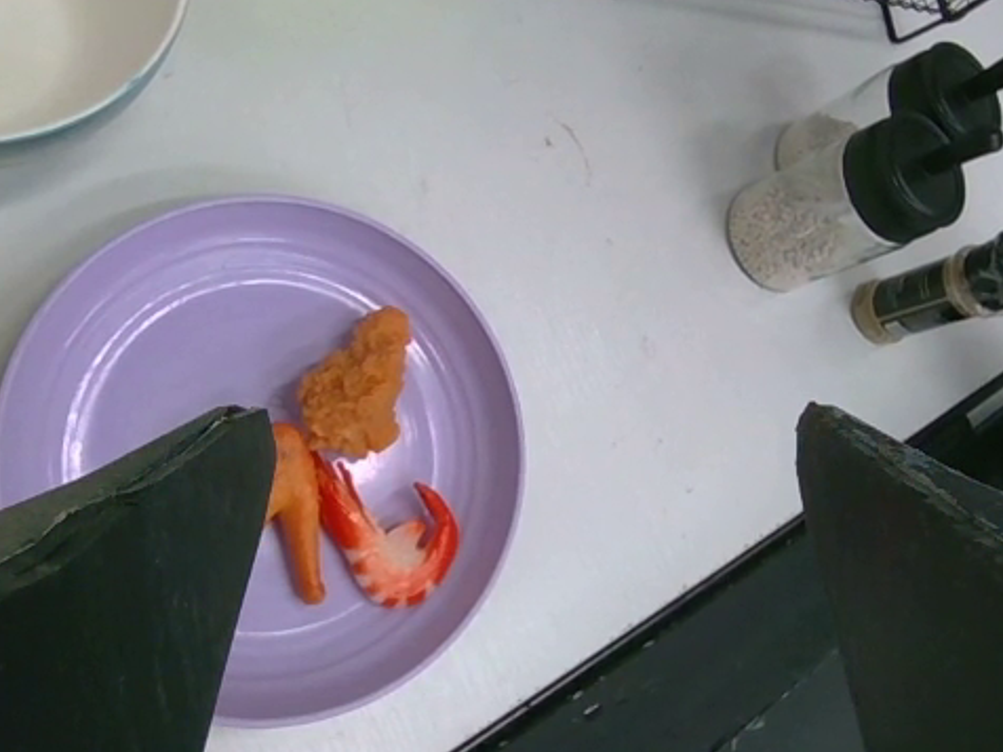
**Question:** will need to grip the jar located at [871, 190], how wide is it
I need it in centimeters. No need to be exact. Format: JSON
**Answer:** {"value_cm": 6}

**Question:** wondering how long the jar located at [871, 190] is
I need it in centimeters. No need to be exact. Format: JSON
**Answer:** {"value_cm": 14}

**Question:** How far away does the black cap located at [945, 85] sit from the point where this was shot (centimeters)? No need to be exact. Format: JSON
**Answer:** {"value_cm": 46}

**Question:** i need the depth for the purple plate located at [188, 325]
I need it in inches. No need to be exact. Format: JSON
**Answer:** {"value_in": 14}

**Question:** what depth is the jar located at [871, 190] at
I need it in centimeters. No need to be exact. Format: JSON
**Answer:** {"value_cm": 43}

